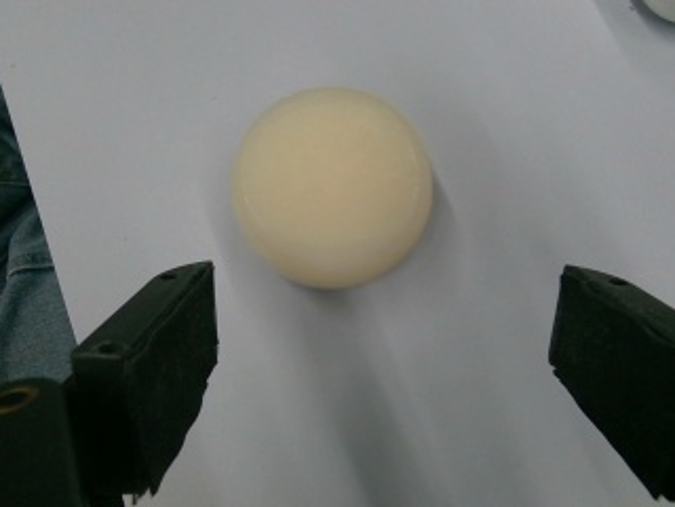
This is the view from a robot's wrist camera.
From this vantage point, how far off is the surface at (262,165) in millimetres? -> about 146 mm
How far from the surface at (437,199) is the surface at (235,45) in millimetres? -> about 106 mm
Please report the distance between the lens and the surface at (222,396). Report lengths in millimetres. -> about 163 mm
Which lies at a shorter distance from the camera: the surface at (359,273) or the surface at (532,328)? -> the surface at (359,273)
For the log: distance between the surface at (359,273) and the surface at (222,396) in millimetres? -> about 69 mm
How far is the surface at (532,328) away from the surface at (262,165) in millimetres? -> about 113 mm
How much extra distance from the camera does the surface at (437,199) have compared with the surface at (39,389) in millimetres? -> about 114 mm
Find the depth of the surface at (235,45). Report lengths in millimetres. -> about 191 mm
